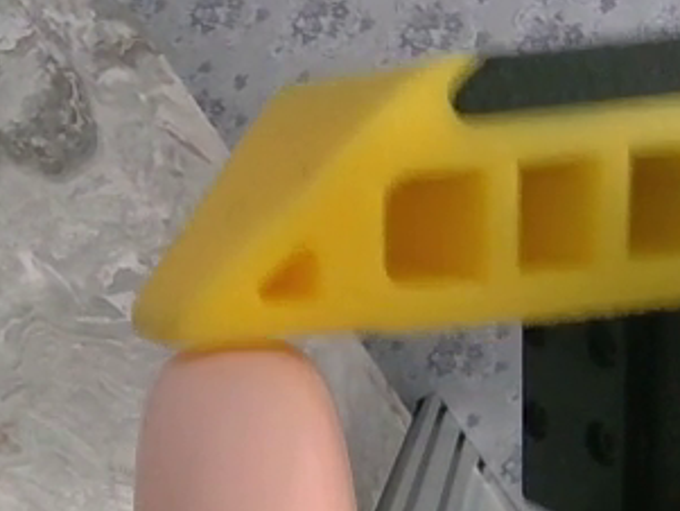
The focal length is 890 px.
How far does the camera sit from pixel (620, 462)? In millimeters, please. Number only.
109
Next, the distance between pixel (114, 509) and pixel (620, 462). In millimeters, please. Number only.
320
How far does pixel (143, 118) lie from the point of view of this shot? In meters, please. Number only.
0.60
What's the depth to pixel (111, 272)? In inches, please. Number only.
19
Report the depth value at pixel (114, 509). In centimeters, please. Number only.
39
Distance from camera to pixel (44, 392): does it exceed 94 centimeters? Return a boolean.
false
